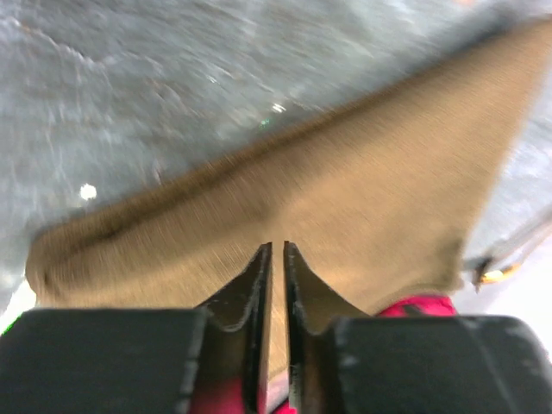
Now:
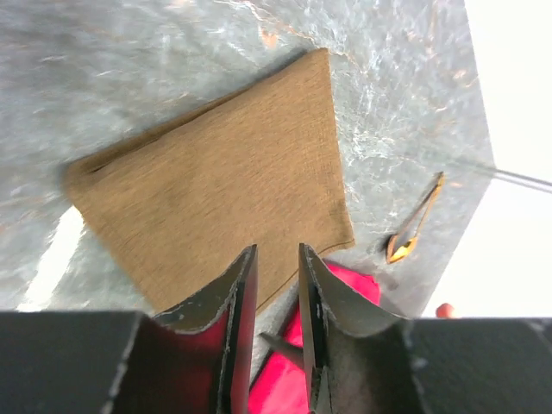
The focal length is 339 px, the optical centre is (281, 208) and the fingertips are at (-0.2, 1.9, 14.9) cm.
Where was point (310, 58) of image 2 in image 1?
[521, 36]
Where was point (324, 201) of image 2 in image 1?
[439, 240]
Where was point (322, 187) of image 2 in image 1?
[443, 226]
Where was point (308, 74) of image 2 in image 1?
[506, 68]
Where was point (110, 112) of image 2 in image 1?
[123, 139]
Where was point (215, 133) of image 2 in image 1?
[322, 172]
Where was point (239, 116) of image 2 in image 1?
[366, 146]
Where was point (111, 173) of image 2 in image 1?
[128, 248]
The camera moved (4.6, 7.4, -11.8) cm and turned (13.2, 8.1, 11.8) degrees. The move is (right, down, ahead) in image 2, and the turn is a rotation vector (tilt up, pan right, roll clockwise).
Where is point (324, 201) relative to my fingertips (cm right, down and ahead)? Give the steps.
Match in image 1: (439, 240)
Lens distortion: small
Without the rotation = (439, 240) rotated by (-13.2, -8.1, -11.8) degrees = (400, 289)
Parallax in y = 289 - 201 = 88 px
Pixels from centre = 289 - 208 = 81 px
Depth = (focal length * move down - pixels from centre * move ahead) / parallax = (339 * 7.4 - 81 * (-11.8)) / 88 = (2508.6 - (-955.8)) / 88 = 3464.4 / 88 = 39.4 cm
Right of the camera = (x - centre x) * depth / focal length = (324 - 281) * 39.4 / 339 = 5.0 cm
Down from the camera = (y - centre y) * depth / focal length = (201 - 208) * 39.4 / 339 = -0.8 cm
Offset = (right, down, depth) - fingertips = (5.0, -0.8, 39.4) - (-0.2, 1.9, 14.9) = (5.2, -2.7, 24.5) cm
Would closing now pinch that exact spot? no
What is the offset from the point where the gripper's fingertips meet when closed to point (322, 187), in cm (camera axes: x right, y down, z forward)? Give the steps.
Match in image 1: (443, 226)
Lens distortion: small
Without the rotation = (443, 226) rotated by (-13.2, -8.1, -11.8) degrees = (399, 275)
Parallax in y = 275 - 187 = 88 px
Pixels from centre = 275 - 208 = 67 px
Depth = (focal length * move down - pixels from centre * move ahead) / parallax = (339 * 7.4 - 67 * (-11.8)) / 88 = (2508.6 - (-790.6)) / 88 = 3299.2 / 88 = 37.5 cm
Right of the camera = (x - centre x) * depth / focal length = (322 - 281) * 37.5 / 339 = 4.5 cm
Down from the camera = (y - centre y) * depth / focal length = (187 - 208) * 37.5 / 339 = -2.3 cm
Offset = (right, down, depth) - fingertips = (4.5, -2.3, 37.5) - (-0.2, 1.9, 14.9) = (4.7, -4.2, 22.6) cm
Would closing now pinch that exact spot? no
